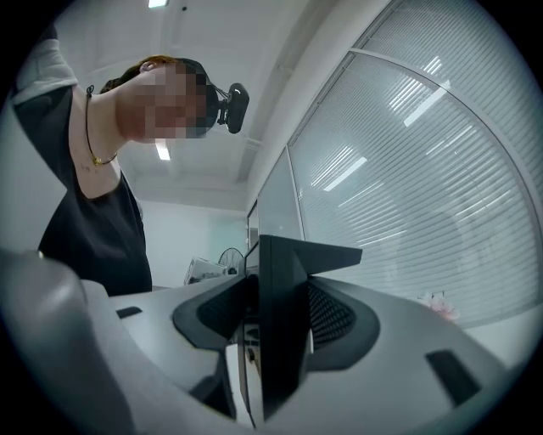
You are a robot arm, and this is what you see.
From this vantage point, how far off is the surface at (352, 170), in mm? Roughly 584 millimeters.
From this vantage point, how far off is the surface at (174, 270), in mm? Roughly 2107 millimeters.
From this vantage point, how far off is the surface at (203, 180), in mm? Roughly 3103 millimeters.
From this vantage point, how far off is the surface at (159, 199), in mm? Roughly 2533 millimeters.
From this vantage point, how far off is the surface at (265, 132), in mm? Roughly 2200 millimeters.
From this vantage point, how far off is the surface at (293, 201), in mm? Roughly 1082 millimeters.
